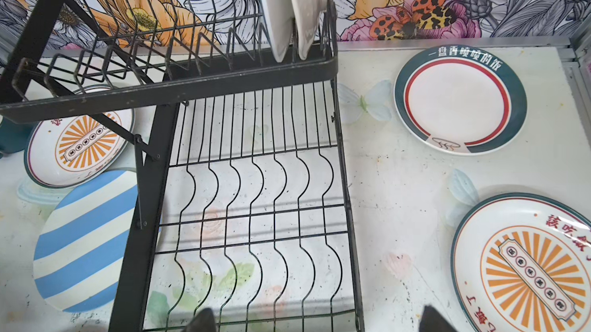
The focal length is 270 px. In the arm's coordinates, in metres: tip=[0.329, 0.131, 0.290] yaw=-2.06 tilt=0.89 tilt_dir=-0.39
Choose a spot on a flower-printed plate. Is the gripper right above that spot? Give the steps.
Flower-printed plate: pixel (540, 273)
Where the gripper would land: (338, 303)
Error right in the picture ≈ 0.254 m
Error up in the picture ≈ 0.031 m
Picture right, in the arm's axes = (cos(yaw), sin(yaw)) = (cos(-2.06), sin(-2.06)) = (-0.470, -0.883)
Picture up, in the arm's axes = (-sin(yaw), cos(yaw)) = (0.883, -0.470)
Move = error right × picture right + error up × picture up = 0.254 × (-0.470, -0.883) + 0.031 × (0.883, -0.470) = (-0.092, -0.239) m
Target = tip + move = (0.329, 0.131) + (-0.092, -0.239) = (0.237, -0.108) m
Length of the move = √((-0.092)² + (-0.239)²) = 0.256 m
Lined up (within 0.02 m)? 0.256 ≥ 0.02, so no
